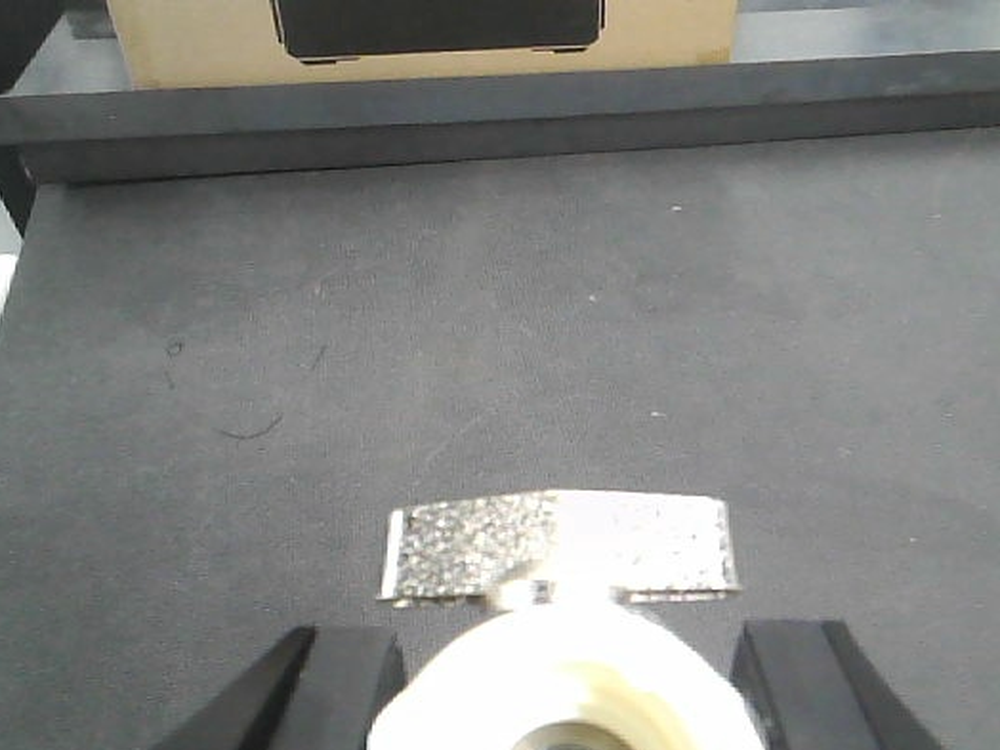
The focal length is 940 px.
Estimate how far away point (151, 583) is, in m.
0.527
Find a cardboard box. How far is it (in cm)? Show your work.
Pixel: (182, 42)
Opposite edges: (123, 43), (729, 43)
Apparent span = 729 - 123 = 606 px
Physical span ≈ 43.0 cm
Depth = focal length × physical span / apparent span = 940 × 43.0 / 606 = 66.7 cm
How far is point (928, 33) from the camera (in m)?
0.822
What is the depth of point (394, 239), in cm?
71.6
